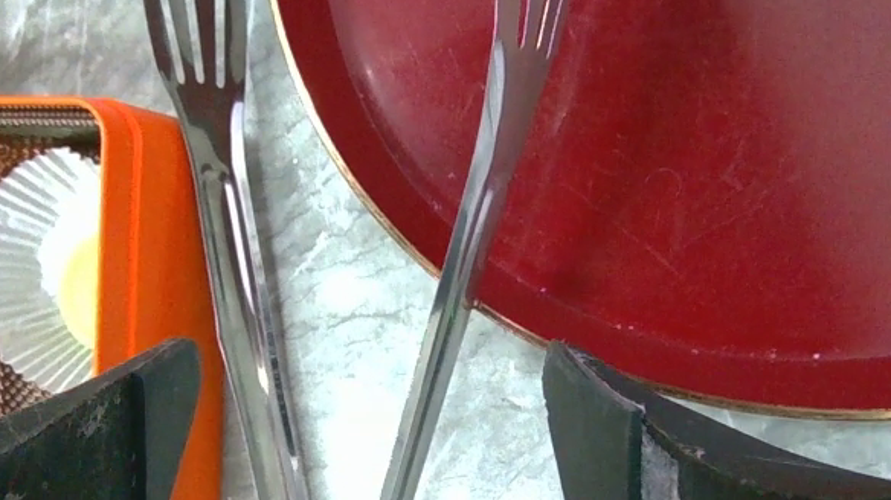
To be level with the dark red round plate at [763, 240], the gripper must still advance 4.4 centimeters.
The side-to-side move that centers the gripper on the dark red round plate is 10.8 centimeters to the right.
